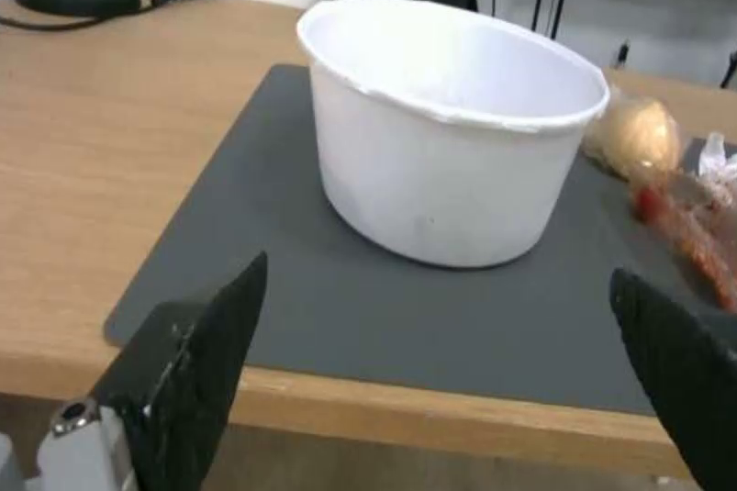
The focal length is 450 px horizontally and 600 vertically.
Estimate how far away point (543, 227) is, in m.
0.335
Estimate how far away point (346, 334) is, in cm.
25.9
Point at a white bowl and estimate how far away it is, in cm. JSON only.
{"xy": [444, 154], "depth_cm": 26.6}
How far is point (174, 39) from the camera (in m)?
0.572
